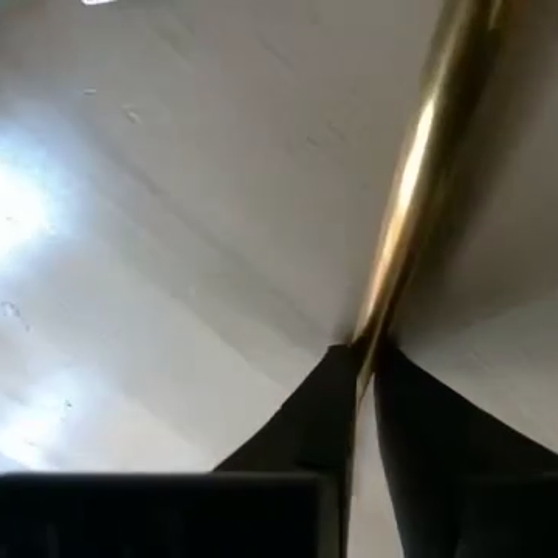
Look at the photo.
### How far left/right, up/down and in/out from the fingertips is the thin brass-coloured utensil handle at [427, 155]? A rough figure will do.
Right by 0 centimeters; up by 5 centimeters; back by 3 centimeters

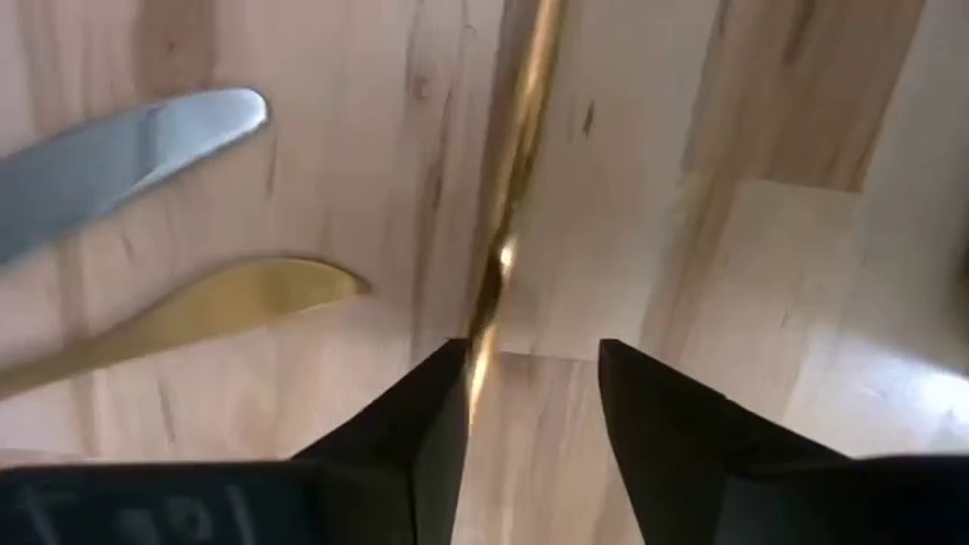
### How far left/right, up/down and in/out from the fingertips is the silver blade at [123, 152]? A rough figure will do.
Left by 9 centimeters; up by 4 centimeters; forward by 1 centimeter

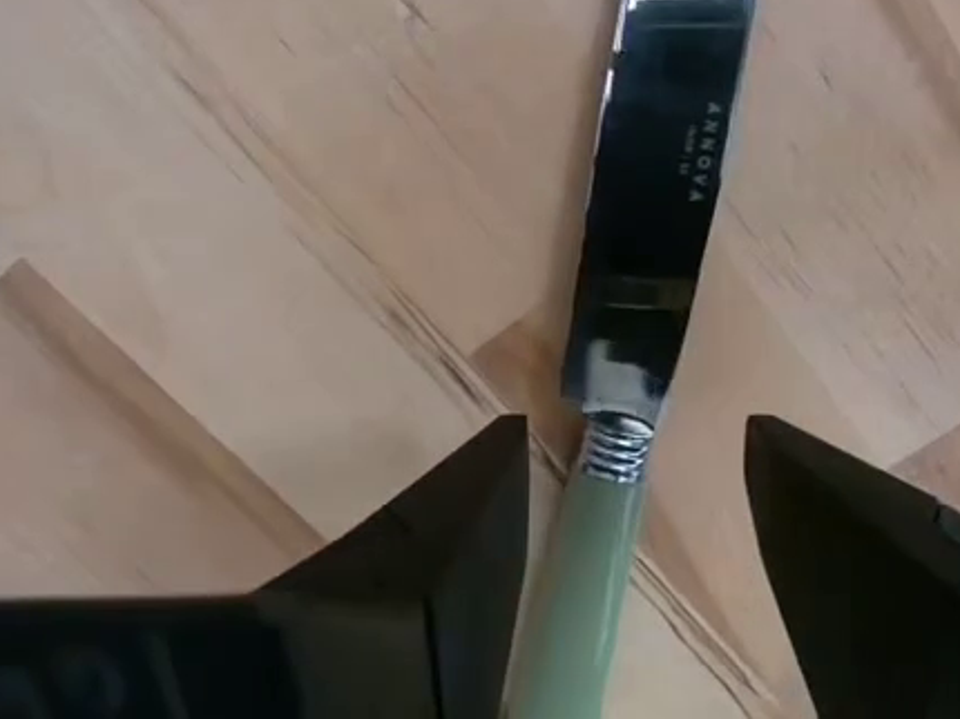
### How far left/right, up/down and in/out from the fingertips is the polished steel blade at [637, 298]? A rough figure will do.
Left by 0 centimeters; up by 2 centimeters; forward by 1 centimeter

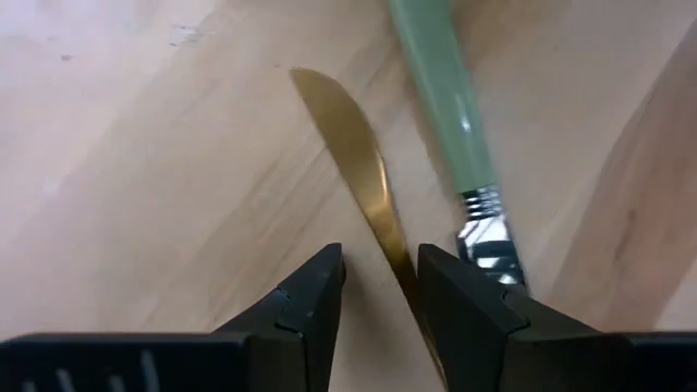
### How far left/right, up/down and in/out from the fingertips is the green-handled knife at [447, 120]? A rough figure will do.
Right by 2 centimeters; up by 4 centimeters; forward by 1 centimeter

